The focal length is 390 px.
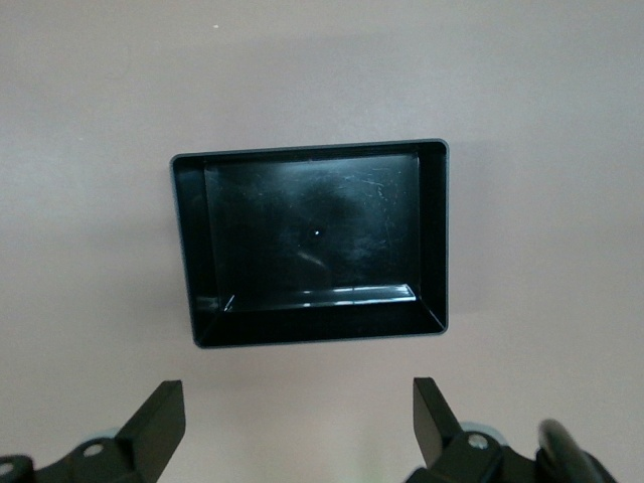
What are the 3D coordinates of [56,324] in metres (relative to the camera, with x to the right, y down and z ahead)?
(-0.413, 0.126, 0.595)

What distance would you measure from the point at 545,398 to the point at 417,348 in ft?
0.758

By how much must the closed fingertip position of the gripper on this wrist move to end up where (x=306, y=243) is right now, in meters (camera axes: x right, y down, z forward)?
(-0.016, -0.060, 0.410)

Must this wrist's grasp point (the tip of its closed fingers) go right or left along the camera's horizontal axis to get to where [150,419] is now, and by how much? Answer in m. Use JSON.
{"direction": "left", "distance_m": 0.044}

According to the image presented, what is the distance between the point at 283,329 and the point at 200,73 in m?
0.365

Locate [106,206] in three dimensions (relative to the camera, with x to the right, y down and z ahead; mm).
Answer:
(-316, -53, 560)

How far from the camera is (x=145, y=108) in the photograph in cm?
53.3

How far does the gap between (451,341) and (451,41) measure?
17.05 inches

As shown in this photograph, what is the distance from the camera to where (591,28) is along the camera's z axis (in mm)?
515

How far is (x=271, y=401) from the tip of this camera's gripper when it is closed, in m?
0.505

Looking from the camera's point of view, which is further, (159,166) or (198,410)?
(198,410)

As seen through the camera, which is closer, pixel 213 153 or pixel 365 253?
pixel 213 153

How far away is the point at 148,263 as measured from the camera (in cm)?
57.9

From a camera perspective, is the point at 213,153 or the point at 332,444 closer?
the point at 213,153

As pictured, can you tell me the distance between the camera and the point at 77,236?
22.37 inches

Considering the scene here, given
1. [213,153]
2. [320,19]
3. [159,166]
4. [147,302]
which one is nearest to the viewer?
[213,153]

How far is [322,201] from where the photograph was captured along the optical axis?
561 millimetres

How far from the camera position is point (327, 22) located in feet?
1.680

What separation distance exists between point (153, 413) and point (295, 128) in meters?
0.468

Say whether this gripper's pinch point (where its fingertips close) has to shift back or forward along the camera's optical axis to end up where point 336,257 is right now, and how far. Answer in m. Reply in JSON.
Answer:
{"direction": "forward", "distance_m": 0.414}

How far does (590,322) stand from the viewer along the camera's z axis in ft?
1.961

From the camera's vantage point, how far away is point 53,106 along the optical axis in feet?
1.743

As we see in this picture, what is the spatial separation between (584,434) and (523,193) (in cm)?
41.9

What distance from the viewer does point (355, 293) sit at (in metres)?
0.589

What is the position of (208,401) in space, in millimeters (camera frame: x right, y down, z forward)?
(-186, 255, 623)

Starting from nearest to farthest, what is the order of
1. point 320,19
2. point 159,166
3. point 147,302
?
point 320,19, point 159,166, point 147,302

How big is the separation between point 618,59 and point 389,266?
0.416 meters
